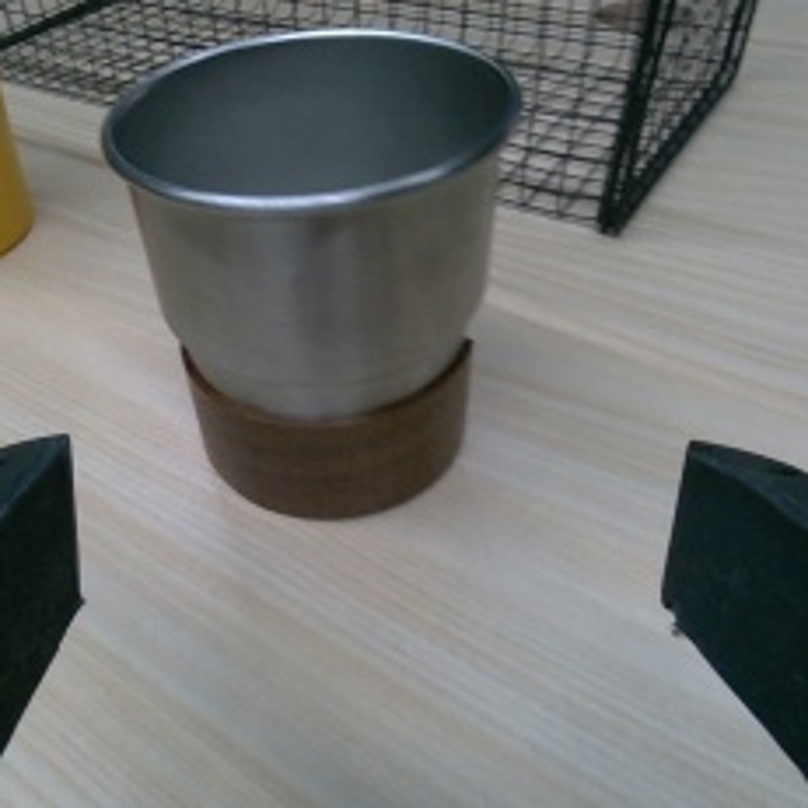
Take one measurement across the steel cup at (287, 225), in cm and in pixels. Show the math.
Actual size ≈ 6.5 cm
Opposite edges: (138, 225), (491, 225)
Apparent size = 491 − 138 = 353 px
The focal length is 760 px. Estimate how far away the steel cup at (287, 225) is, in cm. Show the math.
Distance = focal length × actual size / apparent size = 760 × 6.5 / 353 = 14.0 cm
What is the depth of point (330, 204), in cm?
11.8
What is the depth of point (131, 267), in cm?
26.1
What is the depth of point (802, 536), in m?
0.07
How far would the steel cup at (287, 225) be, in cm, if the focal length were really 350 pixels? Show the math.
Distance = focal length × actual size / apparent size = 350 × 6.5 / 353 = 6.4 cm
